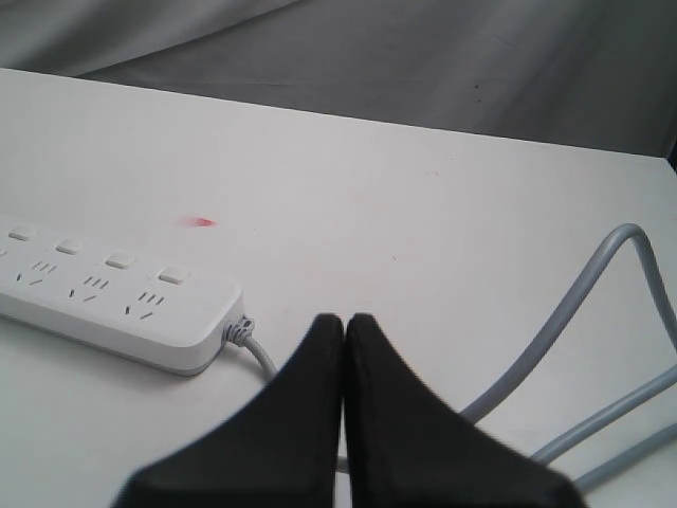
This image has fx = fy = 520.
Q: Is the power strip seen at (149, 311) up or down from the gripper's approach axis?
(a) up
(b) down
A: (b)
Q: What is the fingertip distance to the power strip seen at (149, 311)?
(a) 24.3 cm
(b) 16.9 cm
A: (a)
